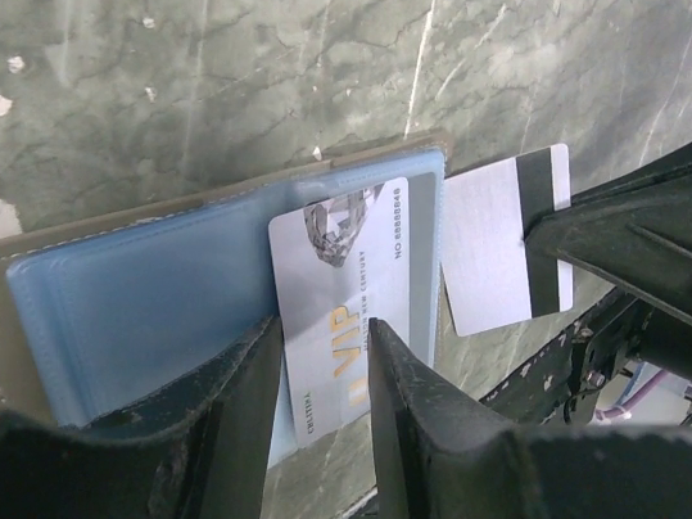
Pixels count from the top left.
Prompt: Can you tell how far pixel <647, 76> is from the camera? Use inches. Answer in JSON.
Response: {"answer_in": 11.2}

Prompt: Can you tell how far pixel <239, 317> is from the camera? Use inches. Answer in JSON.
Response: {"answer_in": 5.7}

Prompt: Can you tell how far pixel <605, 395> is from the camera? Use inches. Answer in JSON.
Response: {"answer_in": 16.1}

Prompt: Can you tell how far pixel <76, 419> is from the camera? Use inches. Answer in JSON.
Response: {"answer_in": 4.9}

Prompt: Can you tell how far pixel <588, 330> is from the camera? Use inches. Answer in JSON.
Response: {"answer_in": 13.0}

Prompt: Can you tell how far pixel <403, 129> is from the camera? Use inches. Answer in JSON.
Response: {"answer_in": 6.8}

